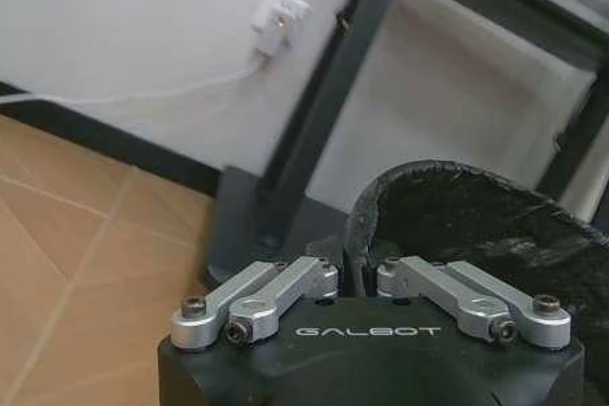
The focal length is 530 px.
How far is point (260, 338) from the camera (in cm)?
14.0
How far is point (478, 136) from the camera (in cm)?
115.8
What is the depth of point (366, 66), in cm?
107.4
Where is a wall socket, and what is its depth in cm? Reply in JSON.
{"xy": [276, 22], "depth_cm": 99.2}
